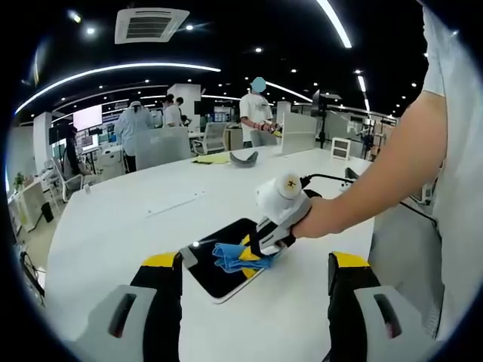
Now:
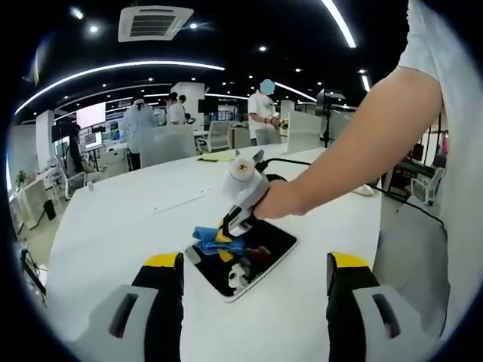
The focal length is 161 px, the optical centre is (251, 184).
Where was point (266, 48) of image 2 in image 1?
[261, 49]
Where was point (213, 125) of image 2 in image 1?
[209, 127]
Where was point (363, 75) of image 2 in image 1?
[359, 76]
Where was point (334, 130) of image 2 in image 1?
[330, 130]
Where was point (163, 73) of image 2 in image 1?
[159, 75]
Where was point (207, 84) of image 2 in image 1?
[203, 86]
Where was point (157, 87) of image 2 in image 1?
[153, 89]
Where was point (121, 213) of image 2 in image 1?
[117, 215]
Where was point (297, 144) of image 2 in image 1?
[292, 145]
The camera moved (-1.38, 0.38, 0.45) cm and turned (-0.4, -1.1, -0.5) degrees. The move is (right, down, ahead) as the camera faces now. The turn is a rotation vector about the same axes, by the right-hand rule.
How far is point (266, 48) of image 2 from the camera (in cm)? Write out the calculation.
In image 1: (261, 49)
Lens distortion: too large to triangulate
Estimated depth ≈ 288.7 cm
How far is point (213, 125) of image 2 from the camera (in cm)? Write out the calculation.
In image 1: (209, 127)
Lens distortion: too large to triangulate
Estimated depth ≈ 263.3 cm
